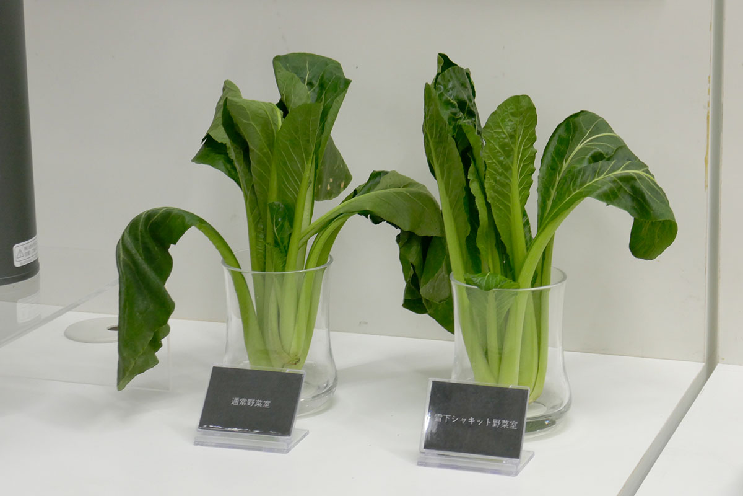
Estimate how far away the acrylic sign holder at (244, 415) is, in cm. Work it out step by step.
Edge pixels: (196, 431), (307, 431)
Actual size ≈ 7.2 cm
Size in pixels = 307 - 196 = 111 px
Focal length ≈ 2180 px
Depth = focal length * actual size / size in pixels = 2180 * 7.2 / 111 = 141.4 cm
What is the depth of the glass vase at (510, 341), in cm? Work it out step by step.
Edge pixels: (552, 268), (552, 427)
Actual size ≈ 10.5 cm
Size in pixels = 427 - 268 = 159 px
Depth = focal length * actual size / size in pixels = 2180 * 10.5 / 159 = 144.0 cm
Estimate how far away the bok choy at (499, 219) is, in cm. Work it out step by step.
Edge pixels: (397, 236), (675, 236)
Actual size ≈ 18.2 cm
Size in pixels = 675 - 397 = 278 px
Depth = focal length * actual size / size in pixels = 2180 * 18.2 / 278 = 142.7 cm
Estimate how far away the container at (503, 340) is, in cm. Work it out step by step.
Edge pixels: (552, 267), (552, 427)
Actual size ≈ 10.5 cm
Size in pixels = 427 - 267 = 160 px
Depth = focal length * actual size / size in pixels = 2180 * 10.5 / 160 = 143.1 cm
